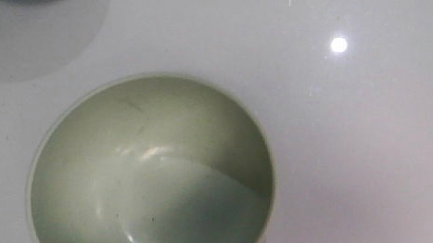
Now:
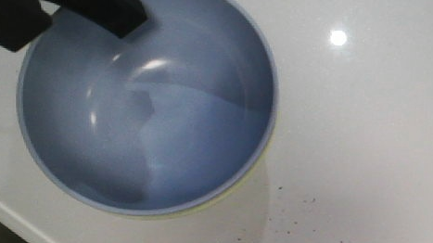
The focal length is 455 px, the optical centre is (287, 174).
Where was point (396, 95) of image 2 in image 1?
[400, 159]
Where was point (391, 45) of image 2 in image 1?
[395, 106]
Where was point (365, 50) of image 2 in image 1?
[368, 111]
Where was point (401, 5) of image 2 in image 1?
[404, 62]
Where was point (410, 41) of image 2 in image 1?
[414, 101]
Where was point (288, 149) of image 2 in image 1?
[290, 217]
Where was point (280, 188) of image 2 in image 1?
out of view
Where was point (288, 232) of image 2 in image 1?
out of view
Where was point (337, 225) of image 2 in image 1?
out of view
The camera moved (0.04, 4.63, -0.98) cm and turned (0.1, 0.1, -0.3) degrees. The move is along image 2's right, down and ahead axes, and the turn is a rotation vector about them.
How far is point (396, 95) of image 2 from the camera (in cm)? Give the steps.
Match in image 1: (400, 159)
Lens distortion: small
With the camera's turn undone = (400, 159) rotated by (-0.1, -0.1, 0.3) degrees = (399, 160)
Shift in y = 160 − 95 = 65 px
Pixels from centre = 160 − 174 = -14 px
Depth = (focal length × move down − pixels from centre × move ahead) ÷ shift = (455 × 4.63 − (-14) × (-0.98)) ÷ 65 = (2106.65 − 13.72) ÷ 65 = 2092.93 ÷ 65 = 32.2 cm
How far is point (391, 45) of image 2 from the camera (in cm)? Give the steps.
Match in image 1: (395, 106)
Lens distortion: small
With the camera's turn undone = (395, 106) rotated by (-0.1, -0.1, 0.3) degrees = (394, 107)
Shift in y = 107 − 45 = 62 px
Pixels from centre = 107 − 174 = -67 px
Depth = (focal length × move down − pixels from centre × move ahead) ÷ shift = (455 × 4.63 − (-67) × (-0.98)) ÷ 62 = (2106.65 − 65.66) ÷ 62 = 2040.99 ÷ 62 = 32.9 cm
